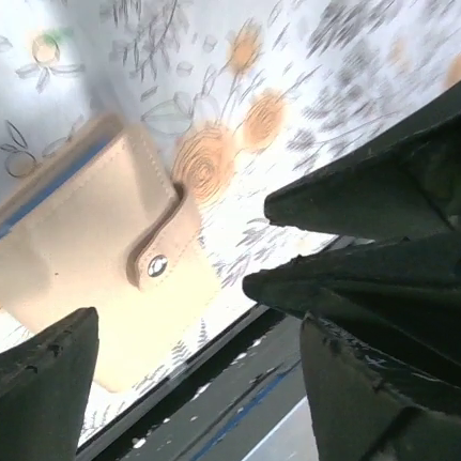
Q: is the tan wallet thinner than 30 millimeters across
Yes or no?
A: no
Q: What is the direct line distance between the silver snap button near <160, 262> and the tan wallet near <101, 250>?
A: They're about 28 millimeters apart.
